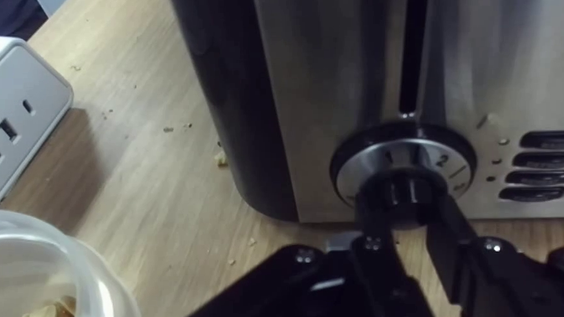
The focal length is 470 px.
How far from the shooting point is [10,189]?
9.77 inches

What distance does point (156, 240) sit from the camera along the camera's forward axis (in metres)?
0.217

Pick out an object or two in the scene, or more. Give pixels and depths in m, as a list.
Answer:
- black knob (406, 187): 0.150 m
- silvery numbered dial (355, 169): 0.155 m

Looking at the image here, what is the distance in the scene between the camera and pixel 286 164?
6.68 inches

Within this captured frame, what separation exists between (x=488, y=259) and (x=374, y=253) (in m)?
0.029

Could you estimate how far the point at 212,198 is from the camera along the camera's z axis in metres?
0.228

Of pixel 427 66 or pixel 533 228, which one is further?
pixel 533 228

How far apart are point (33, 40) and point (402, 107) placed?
0.289 m

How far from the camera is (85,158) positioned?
0.841 ft

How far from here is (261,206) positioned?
7.72 inches

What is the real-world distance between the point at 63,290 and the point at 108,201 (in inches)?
2.50

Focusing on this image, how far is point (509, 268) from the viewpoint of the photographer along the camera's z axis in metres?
0.108

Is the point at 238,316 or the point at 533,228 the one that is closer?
the point at 238,316

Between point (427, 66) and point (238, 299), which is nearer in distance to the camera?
point (238, 299)

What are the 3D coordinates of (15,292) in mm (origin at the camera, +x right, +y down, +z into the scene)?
(-96, 48, 180)

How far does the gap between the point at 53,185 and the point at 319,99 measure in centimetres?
16.6

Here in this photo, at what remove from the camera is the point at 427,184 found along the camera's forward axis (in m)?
0.151

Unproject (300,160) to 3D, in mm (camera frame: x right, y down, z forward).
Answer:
(7, 1, 167)
